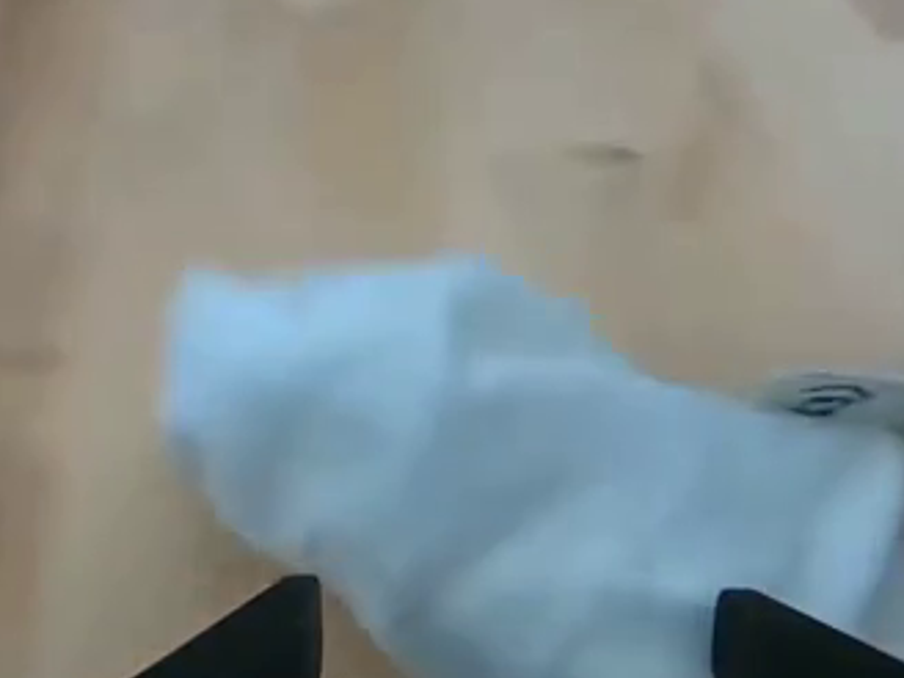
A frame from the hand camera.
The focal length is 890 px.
Prompt: How far is it from the fingertips to the white garment at x=580, y=574 in mm? Return JSON.
Response: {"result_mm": 20}

